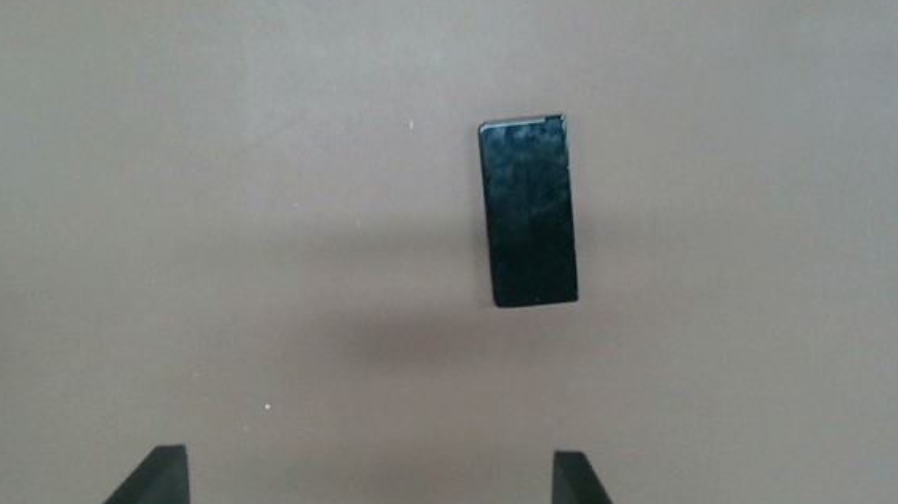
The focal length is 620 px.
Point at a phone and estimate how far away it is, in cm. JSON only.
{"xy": [530, 213], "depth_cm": 51.6}
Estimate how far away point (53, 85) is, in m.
0.505
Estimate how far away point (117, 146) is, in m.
0.514
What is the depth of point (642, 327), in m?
0.544
